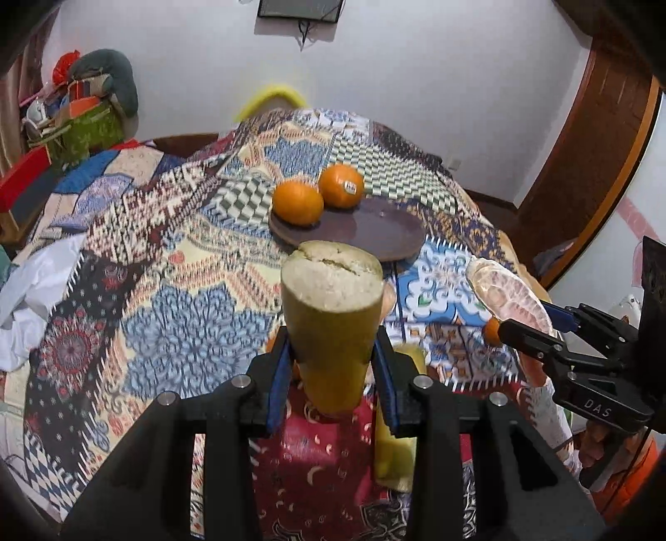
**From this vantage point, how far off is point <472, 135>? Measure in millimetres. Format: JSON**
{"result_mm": 1422}

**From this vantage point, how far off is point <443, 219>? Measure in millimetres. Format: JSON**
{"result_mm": 391}

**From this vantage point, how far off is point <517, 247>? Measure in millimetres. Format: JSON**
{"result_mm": 1589}

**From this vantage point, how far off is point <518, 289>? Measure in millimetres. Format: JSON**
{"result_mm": 158}

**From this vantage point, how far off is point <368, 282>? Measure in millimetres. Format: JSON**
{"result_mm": 85}

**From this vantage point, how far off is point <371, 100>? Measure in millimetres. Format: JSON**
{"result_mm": 1226}

